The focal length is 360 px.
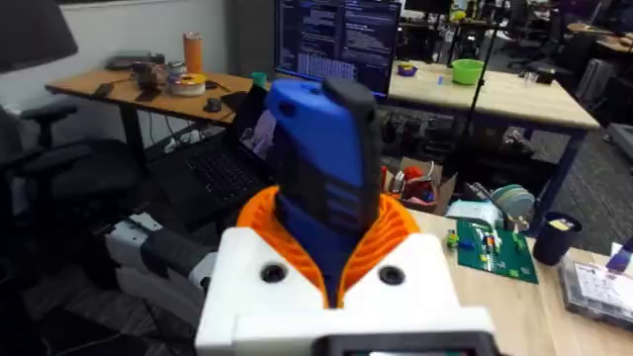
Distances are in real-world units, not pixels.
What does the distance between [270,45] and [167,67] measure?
1.405m

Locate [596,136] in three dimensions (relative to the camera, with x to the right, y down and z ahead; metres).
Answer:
(2.789, -0.364, 3.651)

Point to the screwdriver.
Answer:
(321, 157)

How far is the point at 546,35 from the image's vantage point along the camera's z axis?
548.8 centimetres

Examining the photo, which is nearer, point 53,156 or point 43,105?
point 53,156

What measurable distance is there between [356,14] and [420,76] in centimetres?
120.2

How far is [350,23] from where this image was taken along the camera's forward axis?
4.652ft

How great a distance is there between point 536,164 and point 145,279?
2107 millimetres

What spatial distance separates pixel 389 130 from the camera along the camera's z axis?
278.7 centimetres

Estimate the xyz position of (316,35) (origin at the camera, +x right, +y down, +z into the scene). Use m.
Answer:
(-0.020, -0.582, 1.526)

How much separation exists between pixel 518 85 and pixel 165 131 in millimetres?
2547

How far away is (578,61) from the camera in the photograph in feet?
15.205

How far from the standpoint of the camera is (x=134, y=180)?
1.690 meters

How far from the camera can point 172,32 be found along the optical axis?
2678mm

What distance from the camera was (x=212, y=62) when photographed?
3.200m

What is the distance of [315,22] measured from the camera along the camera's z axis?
4.936 feet

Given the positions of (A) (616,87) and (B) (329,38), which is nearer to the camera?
(B) (329,38)

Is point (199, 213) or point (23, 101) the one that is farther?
point (23, 101)
